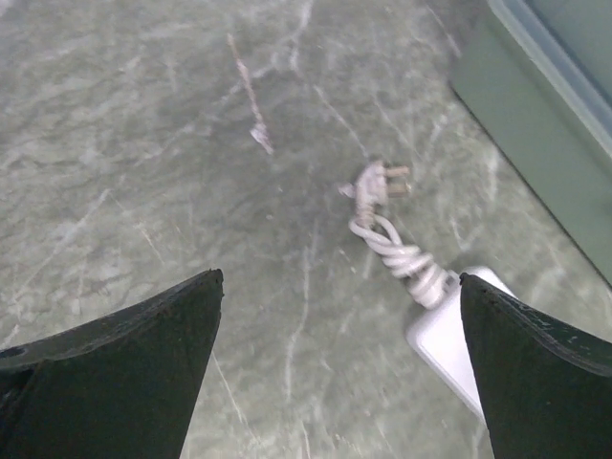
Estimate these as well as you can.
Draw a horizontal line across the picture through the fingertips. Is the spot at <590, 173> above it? Yes.
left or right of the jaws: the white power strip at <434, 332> The white power strip at <434, 332>? right.
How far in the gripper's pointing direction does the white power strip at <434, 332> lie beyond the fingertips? 4.8 centimeters from the fingertips.
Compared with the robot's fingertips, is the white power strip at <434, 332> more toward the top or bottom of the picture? The white power strip at <434, 332> is closer to the bottom edge than the robot's fingertips.
